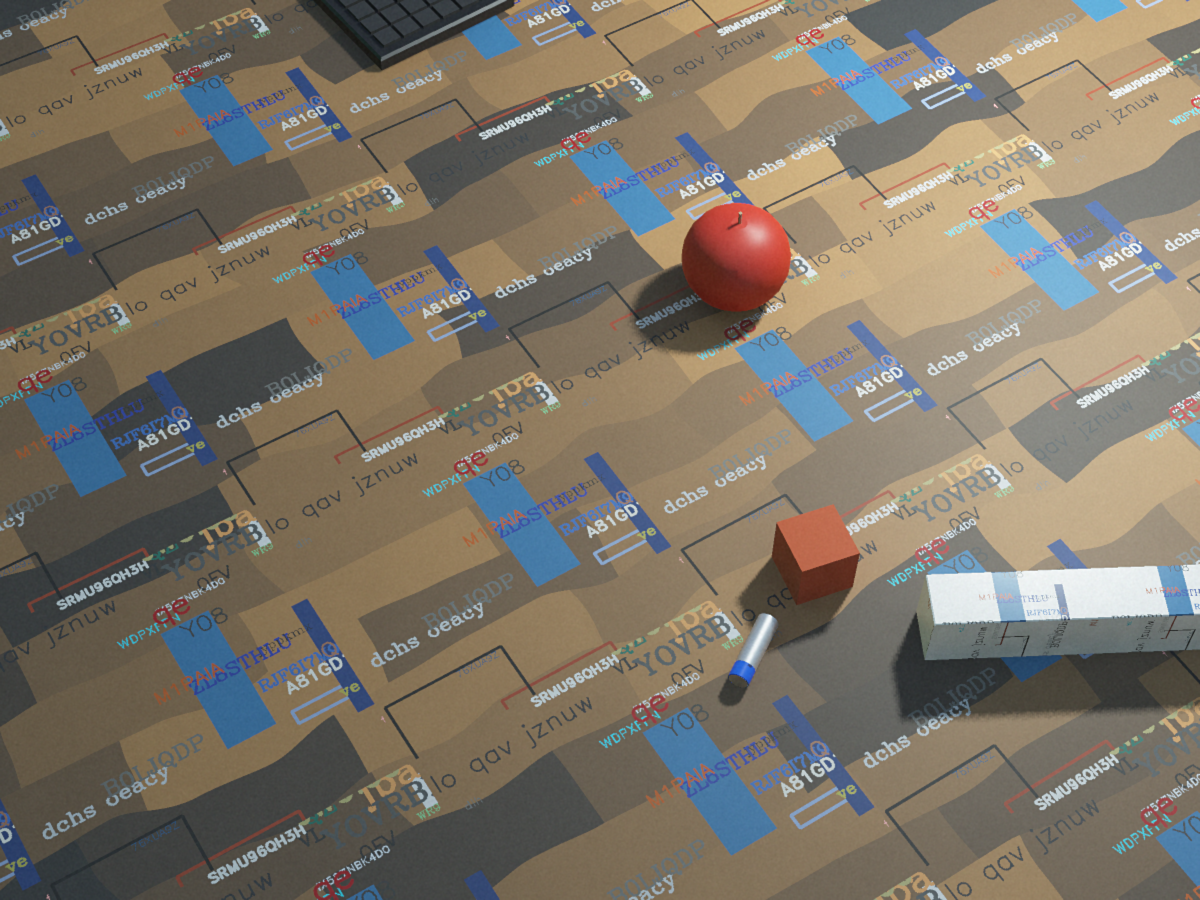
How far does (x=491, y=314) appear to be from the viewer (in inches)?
57.04

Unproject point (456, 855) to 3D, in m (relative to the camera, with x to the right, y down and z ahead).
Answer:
(-0.086, 0.244, 1.198)

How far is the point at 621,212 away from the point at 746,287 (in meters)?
0.150

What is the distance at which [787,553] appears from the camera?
1291 millimetres

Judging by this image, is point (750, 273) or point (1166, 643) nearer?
point (1166, 643)

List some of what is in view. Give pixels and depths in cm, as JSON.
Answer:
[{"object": "battery", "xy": [753, 650], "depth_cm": 126.8}]

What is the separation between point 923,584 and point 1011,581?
0.055 meters

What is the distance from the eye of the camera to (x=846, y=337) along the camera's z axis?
1440mm

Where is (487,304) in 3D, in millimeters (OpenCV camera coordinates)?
(-82, -106, 1454)

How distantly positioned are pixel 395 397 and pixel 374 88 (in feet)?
1.024

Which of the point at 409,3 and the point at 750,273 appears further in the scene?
the point at 409,3

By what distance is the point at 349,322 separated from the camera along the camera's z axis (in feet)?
4.734

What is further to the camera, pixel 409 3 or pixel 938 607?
pixel 409 3

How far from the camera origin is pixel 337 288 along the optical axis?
4.797 feet

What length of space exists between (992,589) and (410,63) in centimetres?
66.1

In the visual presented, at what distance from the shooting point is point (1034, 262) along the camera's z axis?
4.869 ft

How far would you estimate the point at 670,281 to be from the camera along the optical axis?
146.9cm

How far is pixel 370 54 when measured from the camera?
1598mm
